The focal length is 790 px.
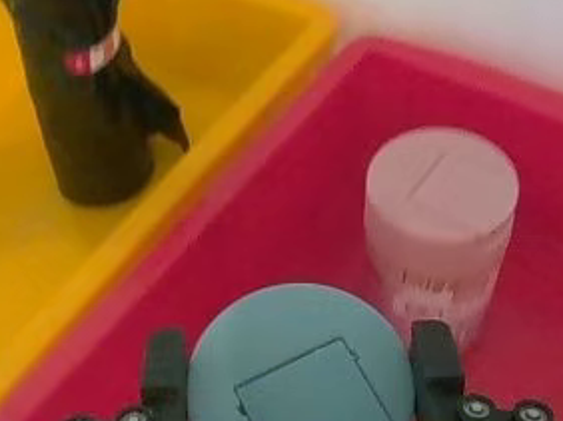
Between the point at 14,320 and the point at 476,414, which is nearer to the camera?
the point at 476,414

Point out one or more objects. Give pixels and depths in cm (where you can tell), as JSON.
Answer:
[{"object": "pink-lidded jar", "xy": [438, 208], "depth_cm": 25.4}, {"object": "small red-and-white band", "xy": [92, 56]}]

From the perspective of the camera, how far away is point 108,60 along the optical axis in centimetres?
30.9

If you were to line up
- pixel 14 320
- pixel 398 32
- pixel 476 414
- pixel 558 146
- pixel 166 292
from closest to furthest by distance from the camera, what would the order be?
pixel 476 414, pixel 166 292, pixel 558 146, pixel 14 320, pixel 398 32

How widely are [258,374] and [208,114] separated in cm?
25.3

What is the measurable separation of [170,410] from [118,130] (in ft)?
0.66

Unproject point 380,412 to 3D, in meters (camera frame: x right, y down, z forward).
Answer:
(0.020, 0.041, 0.160)

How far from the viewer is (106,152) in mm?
340

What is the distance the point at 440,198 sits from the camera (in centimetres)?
25.6

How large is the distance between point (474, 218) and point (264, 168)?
0.266ft

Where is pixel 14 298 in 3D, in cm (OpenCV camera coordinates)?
(-11.6, 3.8, 34.1)

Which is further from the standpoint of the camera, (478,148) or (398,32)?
(398,32)

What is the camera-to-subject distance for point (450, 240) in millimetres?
247

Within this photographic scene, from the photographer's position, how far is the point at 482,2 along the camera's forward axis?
0.33m

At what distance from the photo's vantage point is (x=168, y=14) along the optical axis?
1.296 ft

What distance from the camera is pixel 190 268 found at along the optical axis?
0.28 meters

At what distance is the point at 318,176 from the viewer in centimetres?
33.3

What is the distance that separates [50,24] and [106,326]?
0.12 m
